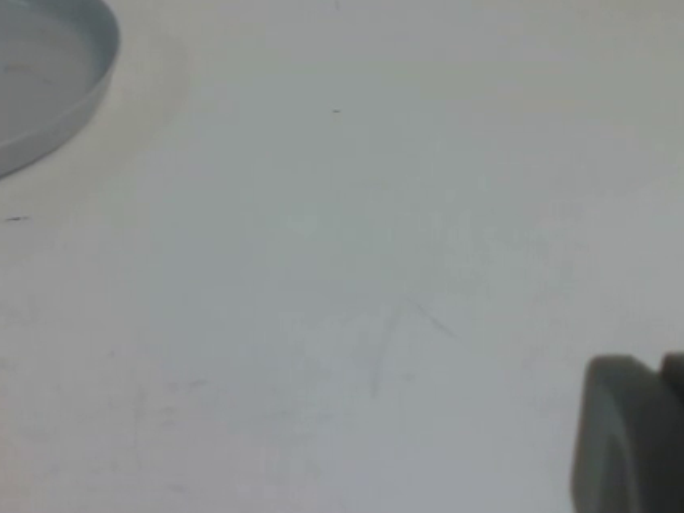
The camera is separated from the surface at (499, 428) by 31.1 centimetres.
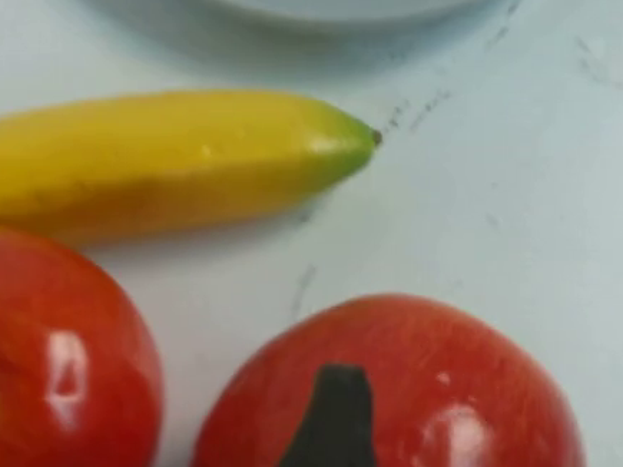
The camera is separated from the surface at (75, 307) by 17.3 centimetres.
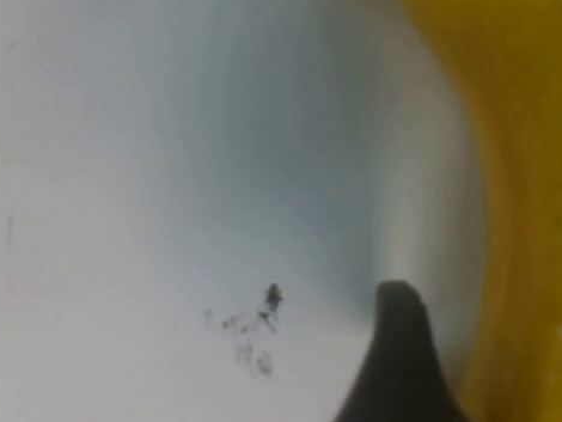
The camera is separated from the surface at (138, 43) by 13.7 centimetres.
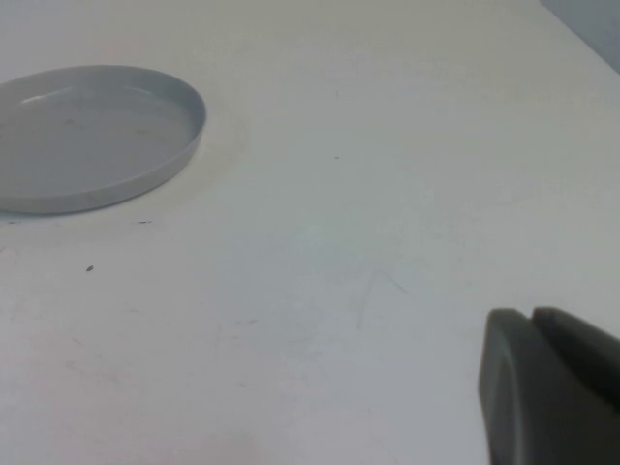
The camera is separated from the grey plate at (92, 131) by 45.0 centimetres.
